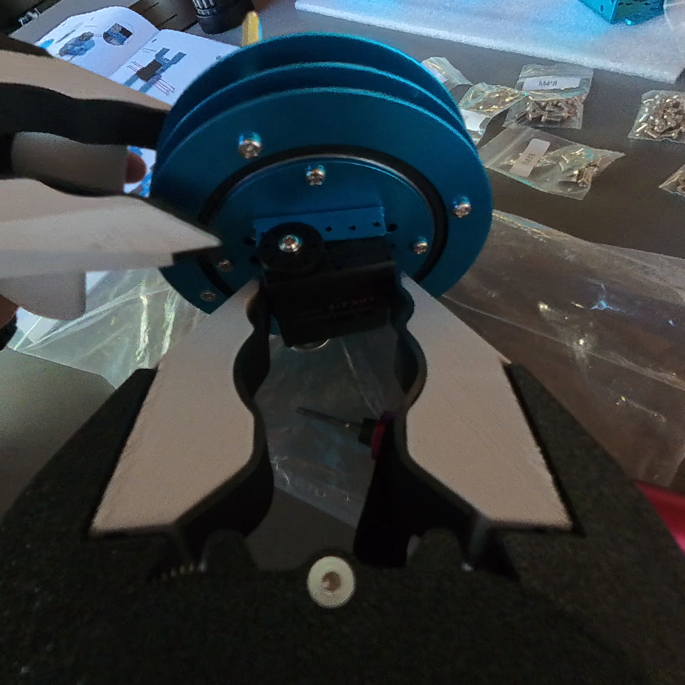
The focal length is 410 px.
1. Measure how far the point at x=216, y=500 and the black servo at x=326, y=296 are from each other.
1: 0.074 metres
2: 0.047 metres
1: 0.074 metres
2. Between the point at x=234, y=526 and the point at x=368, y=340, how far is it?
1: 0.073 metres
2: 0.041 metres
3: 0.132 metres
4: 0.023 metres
3: 0.132 metres
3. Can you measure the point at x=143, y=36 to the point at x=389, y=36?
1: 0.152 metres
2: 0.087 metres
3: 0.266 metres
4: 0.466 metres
3: 0.266 metres
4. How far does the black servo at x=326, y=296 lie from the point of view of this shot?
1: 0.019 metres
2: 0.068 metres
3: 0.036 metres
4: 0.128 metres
4: 0.128 metres
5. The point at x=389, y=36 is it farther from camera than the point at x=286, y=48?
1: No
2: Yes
2: Yes
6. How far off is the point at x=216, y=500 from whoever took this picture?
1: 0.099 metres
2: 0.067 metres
2: 0.067 metres
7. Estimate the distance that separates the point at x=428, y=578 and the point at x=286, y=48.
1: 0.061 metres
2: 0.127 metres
2: 0.127 metres
